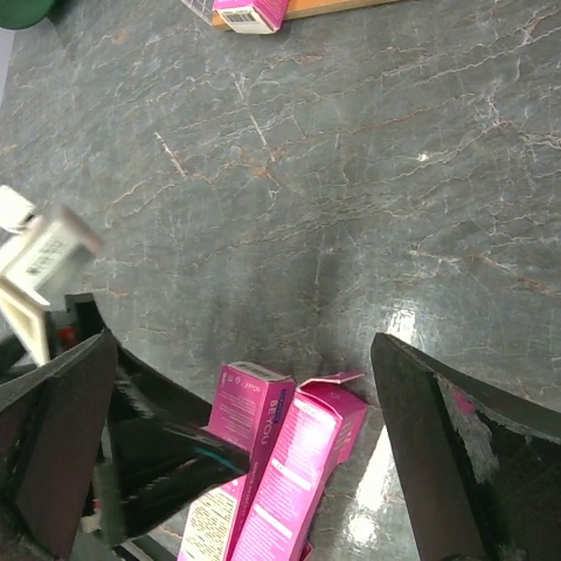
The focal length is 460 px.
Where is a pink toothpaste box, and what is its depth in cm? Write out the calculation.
Location: (325, 417)
Edges: (271, 457), (327, 479)
Size in the image = sqrt((327 - 271)**2 + (479 - 457)**2) = 60 px
Physical size ~ 3.3 cm
Depth = focal length * physical size / size in the image = 460 * 3.3 / 60 = 25.3 cm
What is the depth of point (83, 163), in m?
0.48
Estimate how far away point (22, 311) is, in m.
0.20
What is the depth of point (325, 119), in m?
0.31
